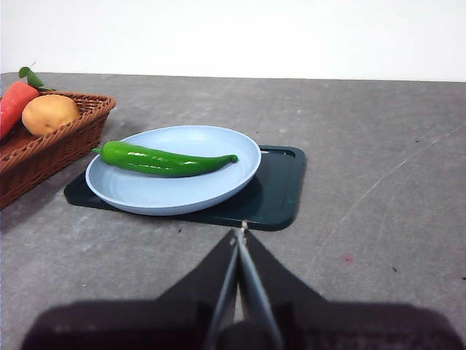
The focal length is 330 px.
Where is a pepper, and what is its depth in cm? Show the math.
Pixel: (121, 154)
Opposite edges: (98, 153), (220, 168)
Size in pixels = sqrt((220 - 98)^2 + (168 - 153)^2) = 123 px
Real size: about 14.4 cm
Distance from the camera = focal length * real size / size in pixels = 330 * 14.4 / 123 = 38.6 cm
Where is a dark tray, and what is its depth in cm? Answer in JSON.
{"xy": [267, 203], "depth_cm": 34.7}
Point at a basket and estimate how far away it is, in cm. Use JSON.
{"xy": [31, 158], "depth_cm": 36.9}
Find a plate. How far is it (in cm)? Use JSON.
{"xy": [135, 192], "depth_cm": 37.0}
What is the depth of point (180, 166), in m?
0.381
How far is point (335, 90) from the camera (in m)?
0.653
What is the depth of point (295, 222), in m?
0.329
